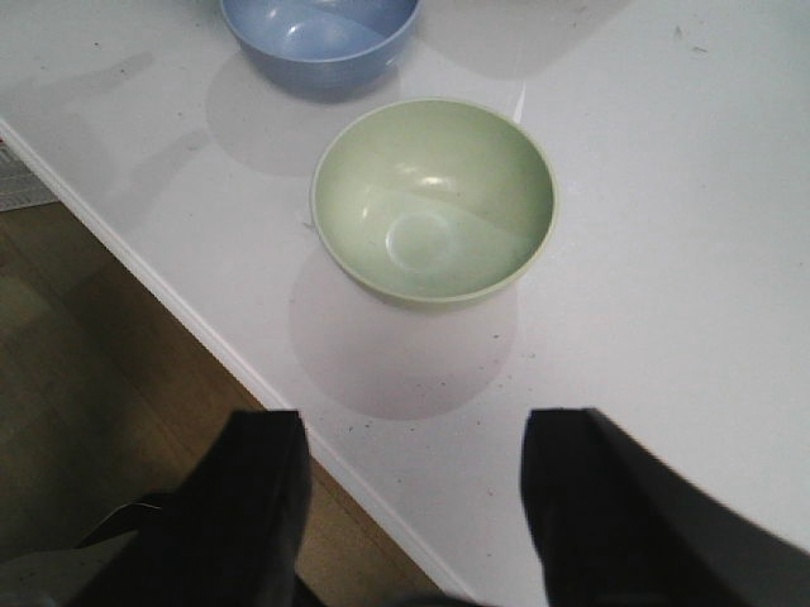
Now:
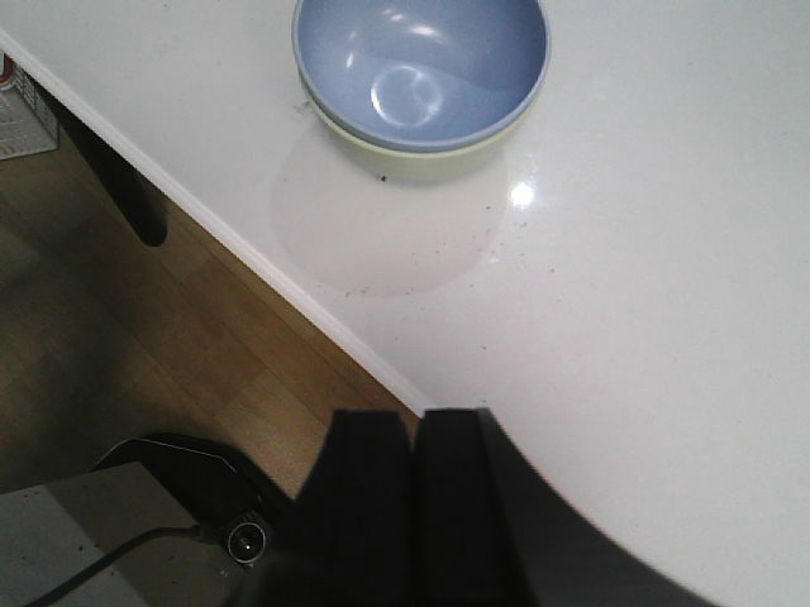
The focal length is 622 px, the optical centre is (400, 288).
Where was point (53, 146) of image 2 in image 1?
hidden
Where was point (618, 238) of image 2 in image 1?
[629, 375]
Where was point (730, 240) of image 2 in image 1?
[744, 381]
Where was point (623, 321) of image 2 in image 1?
hidden
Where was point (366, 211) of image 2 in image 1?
[373, 339]
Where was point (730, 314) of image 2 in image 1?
[745, 462]
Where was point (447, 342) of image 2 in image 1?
[452, 485]
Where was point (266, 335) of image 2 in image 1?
hidden
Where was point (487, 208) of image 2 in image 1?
[496, 338]
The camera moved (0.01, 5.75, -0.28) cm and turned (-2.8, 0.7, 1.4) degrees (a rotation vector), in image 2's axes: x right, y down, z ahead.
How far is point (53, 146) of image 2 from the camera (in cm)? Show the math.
In image 1: hidden, so can't triangulate
Depth ≈ 137.8 cm
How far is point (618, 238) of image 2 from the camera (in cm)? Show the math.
In image 1: (629, 375)
Lens distortion: small
Without the rotation = (629, 375) rotated by (2.8, -0.7, -1.4) degrees = (621, 338)
Shift in y = 338 - 238 = 100 px
Pixels from centre = 338 - 288 = 50 px
Depth = (focal length × move down - pixels from centre × move ahead) / shift = (622 × 5.75 - 50 × (-0.28)) / 100 = (3576.5 - (-14)) / 100 = 3590.5 / 100 = 35.9 cm
